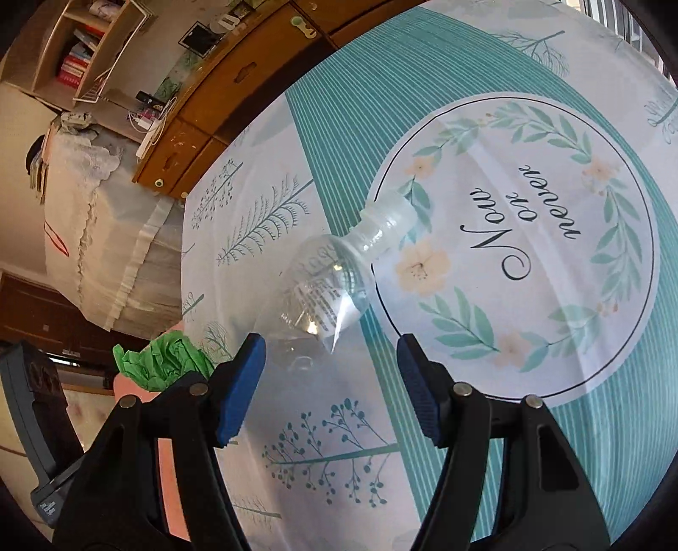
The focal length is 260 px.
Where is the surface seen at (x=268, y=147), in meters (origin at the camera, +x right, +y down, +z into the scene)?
(-0.076, -0.142, 0.280)

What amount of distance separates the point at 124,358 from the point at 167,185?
37.77 inches

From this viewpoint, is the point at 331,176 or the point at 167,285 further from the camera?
the point at 167,285

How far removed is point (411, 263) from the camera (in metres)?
0.15

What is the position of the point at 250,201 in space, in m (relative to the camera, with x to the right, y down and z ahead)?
(-0.089, -0.071, 0.269)

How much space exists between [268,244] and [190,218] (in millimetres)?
226

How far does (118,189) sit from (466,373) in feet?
4.13

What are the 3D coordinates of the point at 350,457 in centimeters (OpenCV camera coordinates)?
(1.3, 12.8, 14.0)

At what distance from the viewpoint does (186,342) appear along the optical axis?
165 millimetres

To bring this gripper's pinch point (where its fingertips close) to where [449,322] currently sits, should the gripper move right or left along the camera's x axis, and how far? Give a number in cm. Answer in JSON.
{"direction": "right", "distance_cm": 6.3}

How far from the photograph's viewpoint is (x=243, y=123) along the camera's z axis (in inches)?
29.91

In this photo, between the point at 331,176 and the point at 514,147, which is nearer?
the point at 514,147

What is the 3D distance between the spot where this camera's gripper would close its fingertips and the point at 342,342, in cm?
4.0

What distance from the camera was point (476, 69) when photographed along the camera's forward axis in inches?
5.74

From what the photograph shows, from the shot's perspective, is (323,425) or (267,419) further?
(267,419)

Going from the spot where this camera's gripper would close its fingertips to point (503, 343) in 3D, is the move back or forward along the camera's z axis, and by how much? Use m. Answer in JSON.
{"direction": "back", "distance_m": 0.019}

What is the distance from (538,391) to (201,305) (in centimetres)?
32.8

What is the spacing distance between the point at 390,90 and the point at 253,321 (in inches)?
9.66

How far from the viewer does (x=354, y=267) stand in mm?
139

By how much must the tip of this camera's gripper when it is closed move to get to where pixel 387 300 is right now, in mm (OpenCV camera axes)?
(32, -16, 26)

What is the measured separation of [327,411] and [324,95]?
0.30 m

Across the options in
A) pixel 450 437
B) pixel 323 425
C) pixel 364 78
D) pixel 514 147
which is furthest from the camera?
pixel 364 78

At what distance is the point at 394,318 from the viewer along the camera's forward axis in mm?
150

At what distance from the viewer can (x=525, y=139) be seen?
0.12 meters

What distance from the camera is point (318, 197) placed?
0.21 metres

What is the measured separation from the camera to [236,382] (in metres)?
0.08

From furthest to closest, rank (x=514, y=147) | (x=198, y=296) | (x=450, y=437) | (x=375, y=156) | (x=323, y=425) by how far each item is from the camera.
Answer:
(x=198, y=296), (x=375, y=156), (x=323, y=425), (x=514, y=147), (x=450, y=437)
